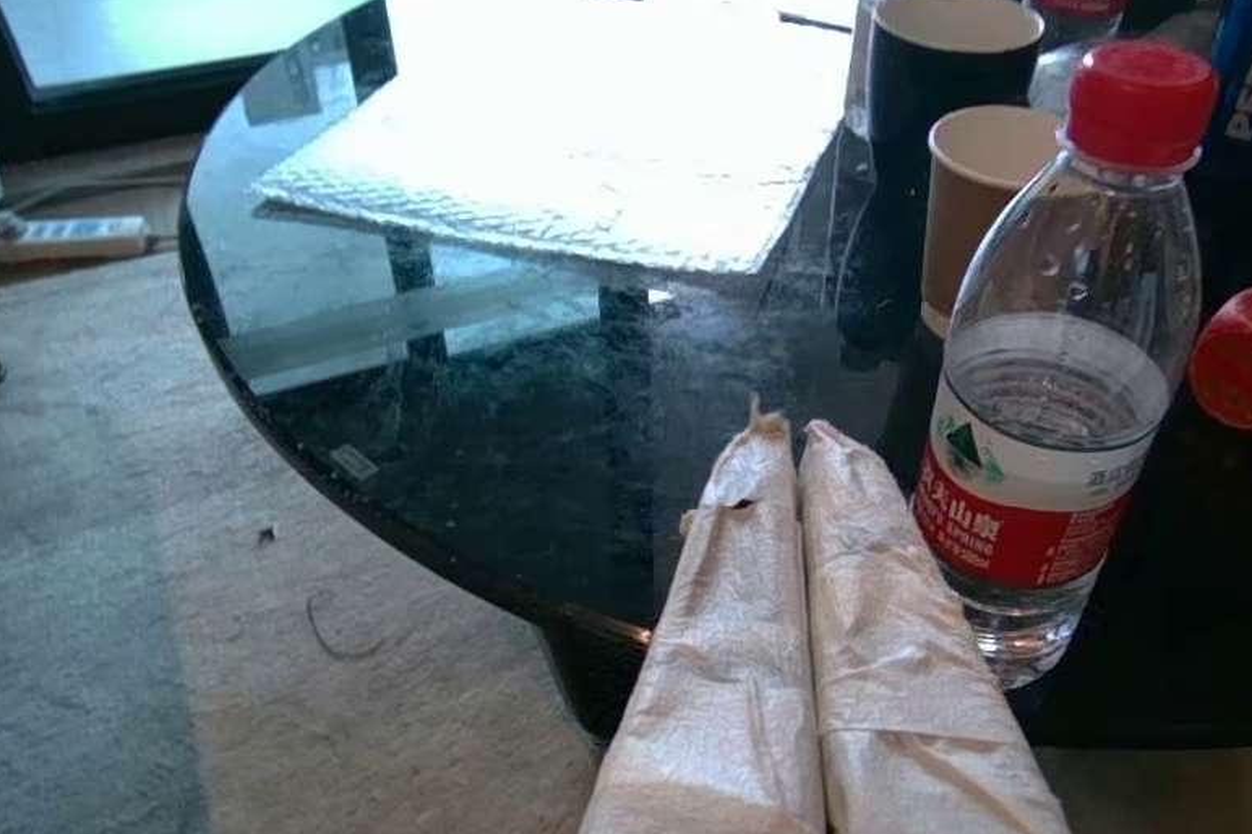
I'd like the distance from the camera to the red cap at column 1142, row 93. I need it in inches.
9.2
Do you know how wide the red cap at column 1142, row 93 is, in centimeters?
3.2
